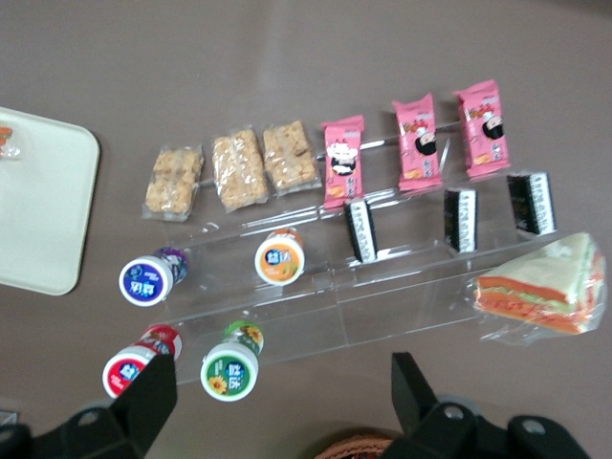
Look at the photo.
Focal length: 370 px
With 80 mm more along my pointing direction, would I still be short of the sandwich? (yes/no)
Answer:
yes
Is the target, the sandwich, left or right of where the fingers are?
Answer:
right
